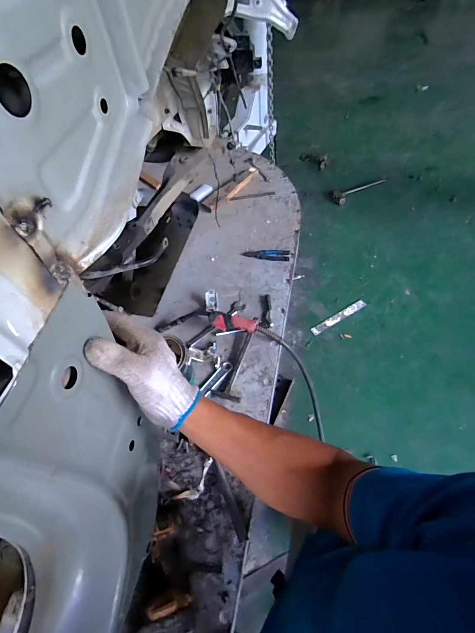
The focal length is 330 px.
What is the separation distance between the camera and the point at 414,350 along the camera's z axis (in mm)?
1657

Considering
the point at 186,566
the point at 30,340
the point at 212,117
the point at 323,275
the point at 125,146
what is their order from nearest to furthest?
the point at 30,340 → the point at 125,146 → the point at 186,566 → the point at 212,117 → the point at 323,275

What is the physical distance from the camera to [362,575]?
275mm

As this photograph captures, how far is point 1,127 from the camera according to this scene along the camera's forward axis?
0.20m

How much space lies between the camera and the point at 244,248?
56.13 inches

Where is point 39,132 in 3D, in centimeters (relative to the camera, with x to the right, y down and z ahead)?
(-13.9, -12.9, 22.9)

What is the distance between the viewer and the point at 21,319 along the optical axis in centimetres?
23.5

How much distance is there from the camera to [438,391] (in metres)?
1.56

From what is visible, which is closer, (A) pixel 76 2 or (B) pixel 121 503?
(A) pixel 76 2

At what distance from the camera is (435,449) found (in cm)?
139.8

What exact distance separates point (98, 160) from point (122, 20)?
0.12 m

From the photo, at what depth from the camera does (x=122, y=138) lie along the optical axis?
0.33 metres

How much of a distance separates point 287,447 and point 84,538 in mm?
267

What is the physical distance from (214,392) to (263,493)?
0.68 meters

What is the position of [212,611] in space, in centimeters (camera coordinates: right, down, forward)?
(-6.0, 70.6, 78.1)

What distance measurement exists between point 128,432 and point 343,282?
183.8 cm

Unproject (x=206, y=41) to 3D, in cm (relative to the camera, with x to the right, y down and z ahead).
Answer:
(-7.3, -65.2, 77.3)

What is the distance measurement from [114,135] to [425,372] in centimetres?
171.7

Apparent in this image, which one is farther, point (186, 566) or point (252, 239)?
point (252, 239)

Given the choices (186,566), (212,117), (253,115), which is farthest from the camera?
(253,115)

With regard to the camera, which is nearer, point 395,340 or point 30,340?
point 30,340

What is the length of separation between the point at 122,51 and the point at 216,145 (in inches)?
38.39

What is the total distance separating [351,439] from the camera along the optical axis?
148.7cm
